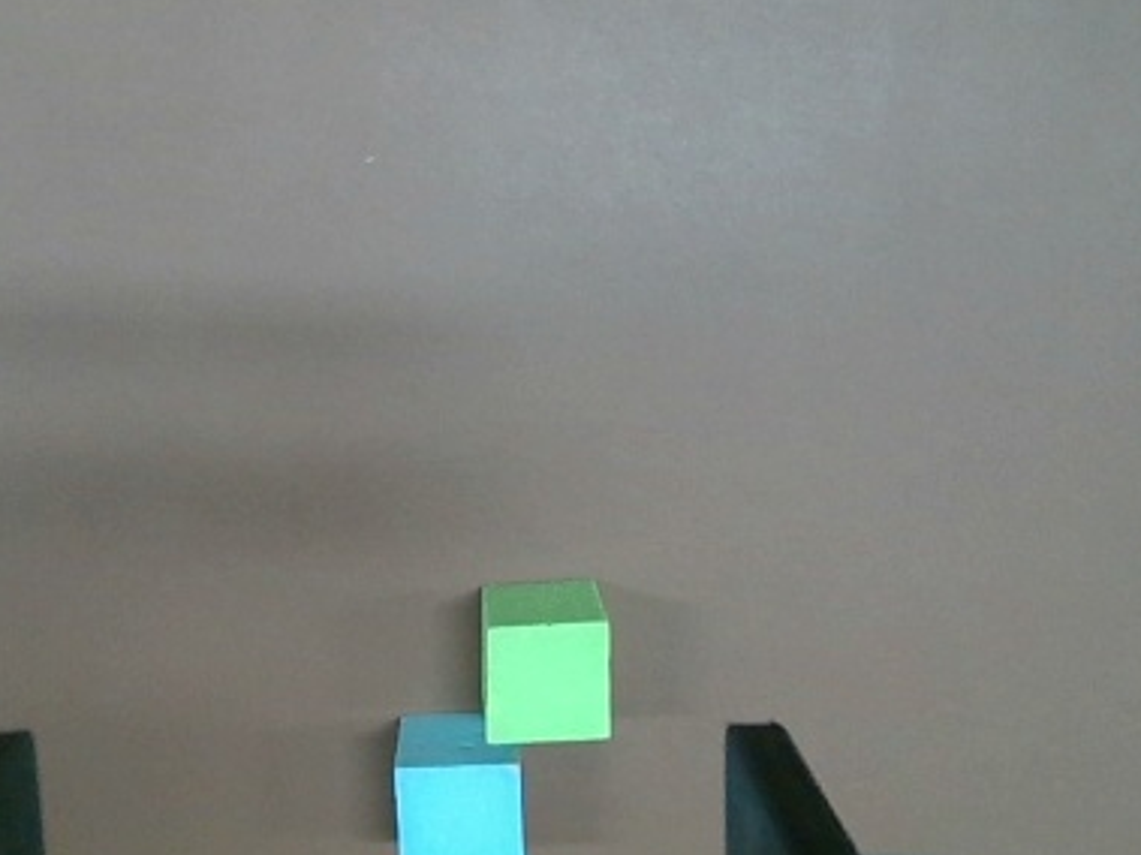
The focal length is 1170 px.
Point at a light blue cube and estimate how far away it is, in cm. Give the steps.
Location: (459, 781)
Opposite edges: (395, 796), (522, 796)
Size in the image = 522 − 395 = 127 px
Actual size ≈ 6.2 cm
Depth = focal length × actual size ÷ size in the image = 1170 × 6.2 ÷ 127 = 57.1 cm
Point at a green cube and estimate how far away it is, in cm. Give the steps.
Location: (546, 630)
Opposite edges: (546, 582), (546, 742)
Size in the image = 742 − 582 = 160 px
Actual size ≈ 7.8 cm
Depth = focal length × actual size ÷ size in the image = 1170 × 7.8 ÷ 160 = 57.0 cm
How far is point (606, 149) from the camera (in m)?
0.586
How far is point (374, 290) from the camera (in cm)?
59.4
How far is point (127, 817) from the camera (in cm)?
62.3
